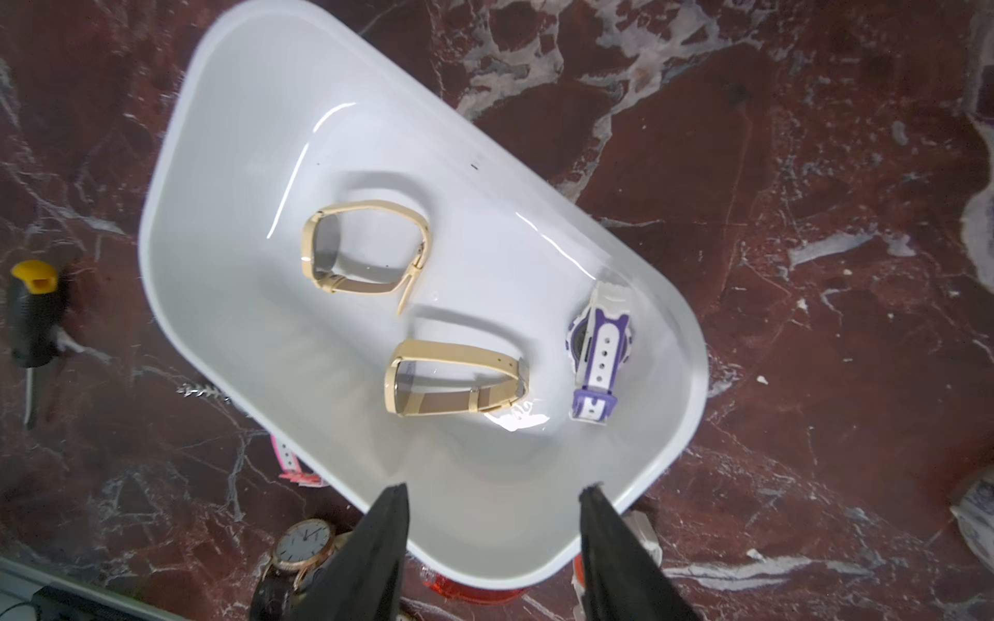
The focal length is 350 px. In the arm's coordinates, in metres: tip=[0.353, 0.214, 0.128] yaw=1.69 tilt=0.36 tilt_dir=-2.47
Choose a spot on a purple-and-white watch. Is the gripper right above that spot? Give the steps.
Purple-and-white watch: at (598, 335)
Going straight down, the gripper lands at: (526, 368)
Error right in the image: about 0.034 m
Error up in the image: about 0.027 m
Image right, in the arm's axes = (cos(yaw), sin(yaw)) = (cos(1.69), sin(1.69)) = (-0.119, 0.993)
Image up, in the arm's axes = (-sin(yaw), cos(yaw)) = (-0.993, -0.119)
Move = error right * image right + error up * image up = 0.034 * (-0.119, 0.993) + 0.027 * (-0.993, -0.119) = (-0.031, 0.031) m
Goal = tip + move = (0.353, 0.214) + (-0.031, 0.031) = (0.322, 0.245) m
Distance to move = sqrt((-0.031)^2 + 0.031^2) = 0.044 m
Lined up (within 0.02 m)? 0.044 >= 0.02, so no
